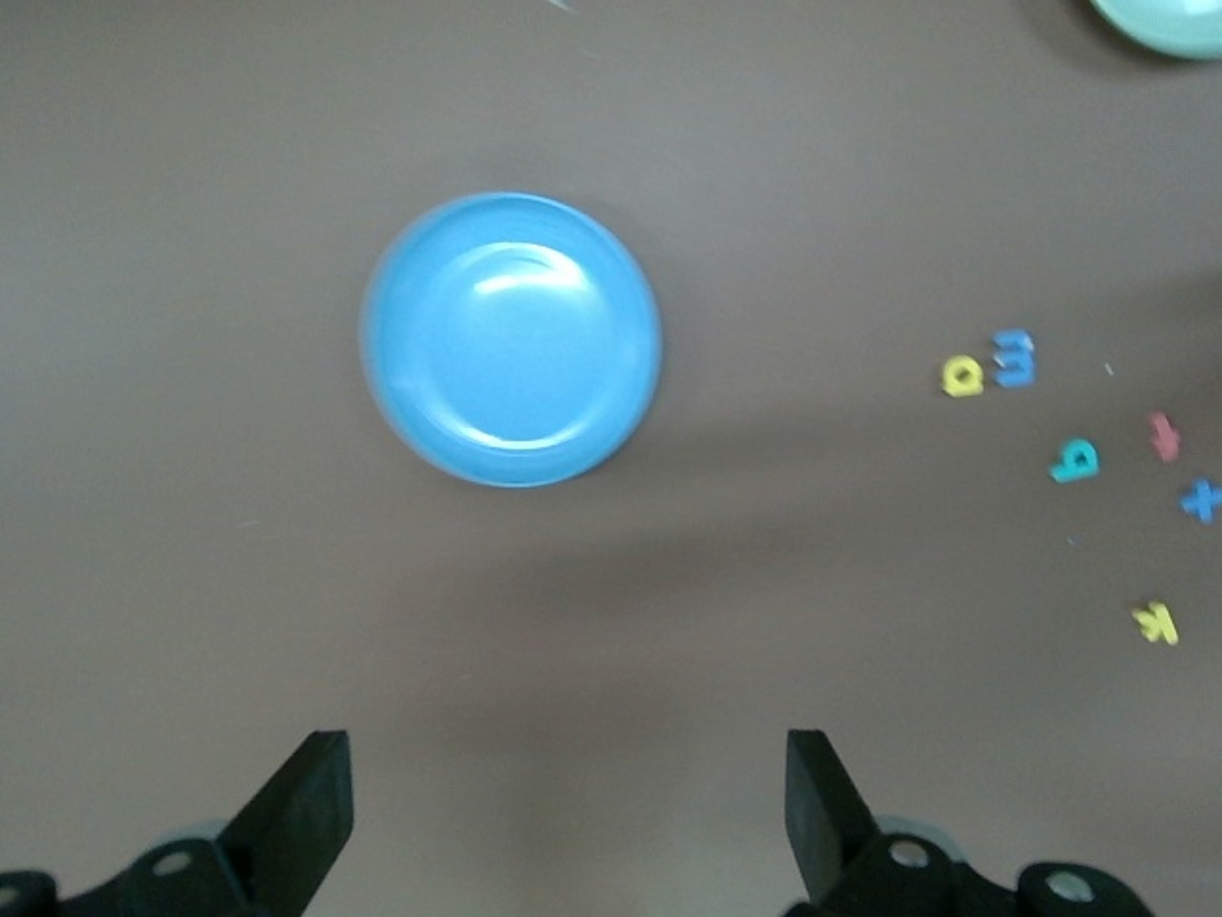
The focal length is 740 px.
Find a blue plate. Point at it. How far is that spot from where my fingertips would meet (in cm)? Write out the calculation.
Where the fingertips would meet: pixel (570, 746), depth ≈ 16.4 cm
Blue plate: pixel (510, 335), depth ≈ 51.6 cm
Forward = object depth − fingertip depth = 51.6 − 16.4 = 35.2 cm
Right of the fingertips ≈ -6.4 cm
Down from the fingertips ≈ -15.4 cm
Distance = √(forward² + right² + down²) = √(35.2² + (-6.4)² + (-15.4)²) = 39.0 cm
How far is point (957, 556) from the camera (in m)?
0.55
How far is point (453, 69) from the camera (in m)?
0.49
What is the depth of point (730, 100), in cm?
48.8
